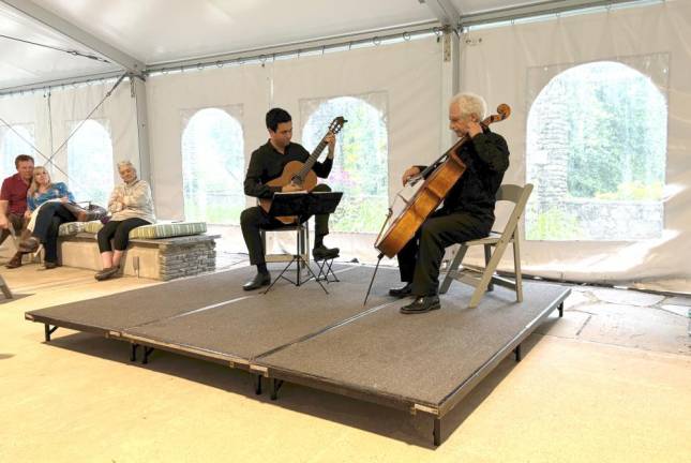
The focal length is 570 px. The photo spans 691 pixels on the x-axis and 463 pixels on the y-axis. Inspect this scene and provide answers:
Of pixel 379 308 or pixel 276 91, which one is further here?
pixel 276 91

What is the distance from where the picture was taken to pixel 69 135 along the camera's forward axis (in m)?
7.74

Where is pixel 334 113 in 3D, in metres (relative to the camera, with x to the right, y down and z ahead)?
(-0.11, -1.21, 5.88)

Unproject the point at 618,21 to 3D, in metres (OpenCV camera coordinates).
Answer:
(2.13, -1.63, 4.47)

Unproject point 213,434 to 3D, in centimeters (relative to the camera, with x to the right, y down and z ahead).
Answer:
(-49, 76, 215)

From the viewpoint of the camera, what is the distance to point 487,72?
197 inches

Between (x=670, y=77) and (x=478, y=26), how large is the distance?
159cm

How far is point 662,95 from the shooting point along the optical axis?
14.4 feet

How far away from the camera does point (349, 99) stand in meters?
5.79

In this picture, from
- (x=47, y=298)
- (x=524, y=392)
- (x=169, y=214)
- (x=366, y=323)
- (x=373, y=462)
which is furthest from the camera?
(x=169, y=214)

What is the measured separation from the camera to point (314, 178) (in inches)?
159

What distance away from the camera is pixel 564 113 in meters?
4.77

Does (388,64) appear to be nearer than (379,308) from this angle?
No

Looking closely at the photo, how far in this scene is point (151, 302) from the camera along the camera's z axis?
11.6 ft

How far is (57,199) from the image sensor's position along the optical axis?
5.98 meters

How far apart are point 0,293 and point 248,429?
11.7 feet

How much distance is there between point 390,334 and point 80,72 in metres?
6.41

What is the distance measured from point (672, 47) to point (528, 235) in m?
1.79

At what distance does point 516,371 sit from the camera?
9.10 ft

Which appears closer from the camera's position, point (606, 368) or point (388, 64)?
point (606, 368)

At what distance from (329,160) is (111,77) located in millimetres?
4480

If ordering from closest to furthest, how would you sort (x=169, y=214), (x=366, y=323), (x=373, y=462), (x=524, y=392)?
(x=373, y=462) < (x=524, y=392) < (x=366, y=323) < (x=169, y=214)

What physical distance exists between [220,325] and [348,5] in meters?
3.37
